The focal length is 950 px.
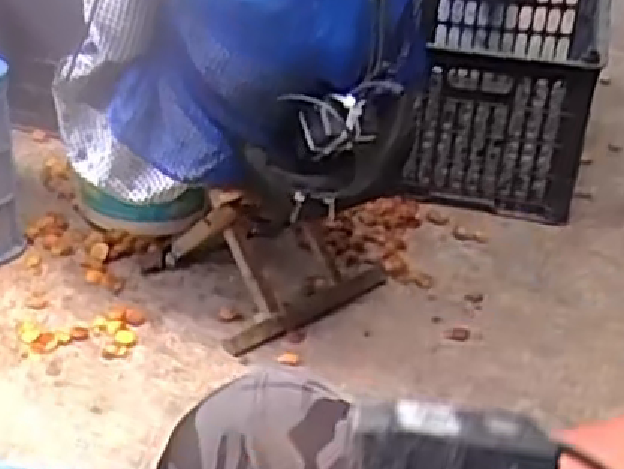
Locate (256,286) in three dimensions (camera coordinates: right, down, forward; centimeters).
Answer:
(-8.0, 7.5, 134.7)

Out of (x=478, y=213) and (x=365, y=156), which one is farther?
(x=478, y=213)

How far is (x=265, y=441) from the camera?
0.492 meters

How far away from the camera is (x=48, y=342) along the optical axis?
129.9 centimetres

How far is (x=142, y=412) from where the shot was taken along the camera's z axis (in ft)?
3.932

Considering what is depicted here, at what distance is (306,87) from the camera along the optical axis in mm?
1127

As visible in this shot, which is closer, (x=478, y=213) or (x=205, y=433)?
(x=205, y=433)

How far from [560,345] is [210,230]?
517 mm

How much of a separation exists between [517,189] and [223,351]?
0.728m

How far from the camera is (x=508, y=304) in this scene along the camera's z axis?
4.715 feet

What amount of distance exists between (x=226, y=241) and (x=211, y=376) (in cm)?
21.2

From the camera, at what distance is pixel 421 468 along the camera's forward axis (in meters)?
0.322

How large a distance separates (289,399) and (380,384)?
784mm

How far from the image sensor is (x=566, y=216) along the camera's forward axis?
67.26 inches

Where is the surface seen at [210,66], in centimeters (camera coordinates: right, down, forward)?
(-11.7, -19.2, 108.2)

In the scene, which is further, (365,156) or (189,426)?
(365,156)

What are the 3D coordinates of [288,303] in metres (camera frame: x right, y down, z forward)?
(-0.037, 0.103, 1.417)

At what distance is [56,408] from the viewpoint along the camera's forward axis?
1.198 m

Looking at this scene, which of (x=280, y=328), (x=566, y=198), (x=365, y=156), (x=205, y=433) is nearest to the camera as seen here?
(x=205, y=433)

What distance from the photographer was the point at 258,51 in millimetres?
1070

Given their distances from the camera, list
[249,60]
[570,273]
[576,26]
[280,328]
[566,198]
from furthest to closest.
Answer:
[576,26]
[566,198]
[570,273]
[280,328]
[249,60]

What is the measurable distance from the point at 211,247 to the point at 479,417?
3.546 feet

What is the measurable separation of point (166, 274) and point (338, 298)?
269 millimetres
